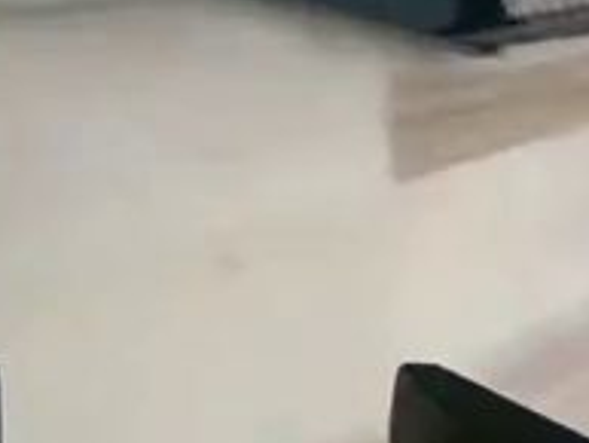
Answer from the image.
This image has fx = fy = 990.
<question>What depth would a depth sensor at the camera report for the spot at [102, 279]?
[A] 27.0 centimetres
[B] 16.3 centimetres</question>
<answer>B</answer>
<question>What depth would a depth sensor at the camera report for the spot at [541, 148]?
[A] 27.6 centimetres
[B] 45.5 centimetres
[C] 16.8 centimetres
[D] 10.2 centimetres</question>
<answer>A</answer>
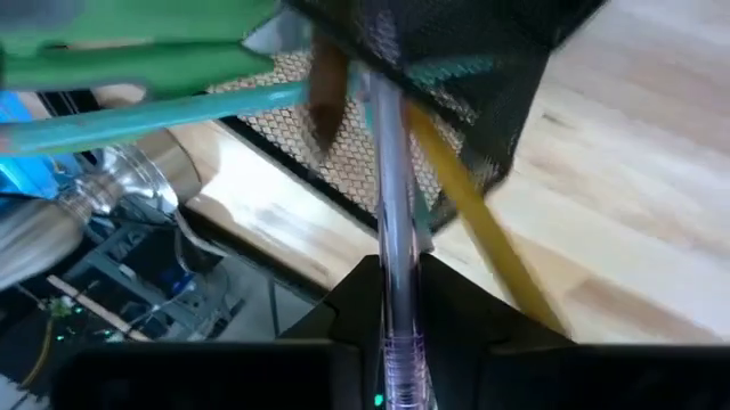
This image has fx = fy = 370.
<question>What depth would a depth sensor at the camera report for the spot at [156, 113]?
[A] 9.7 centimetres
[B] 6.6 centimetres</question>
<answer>A</answer>
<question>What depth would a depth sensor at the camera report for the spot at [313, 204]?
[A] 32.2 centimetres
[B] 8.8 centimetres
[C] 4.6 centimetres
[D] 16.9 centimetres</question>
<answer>A</answer>
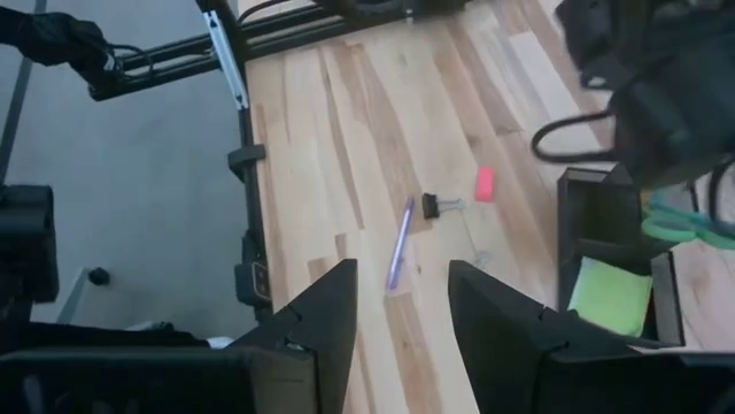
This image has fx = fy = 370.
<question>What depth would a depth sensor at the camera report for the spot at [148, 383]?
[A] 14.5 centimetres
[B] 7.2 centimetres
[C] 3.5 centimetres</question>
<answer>C</answer>
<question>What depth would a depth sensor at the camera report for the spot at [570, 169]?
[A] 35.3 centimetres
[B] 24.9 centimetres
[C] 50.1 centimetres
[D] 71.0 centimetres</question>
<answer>C</answer>
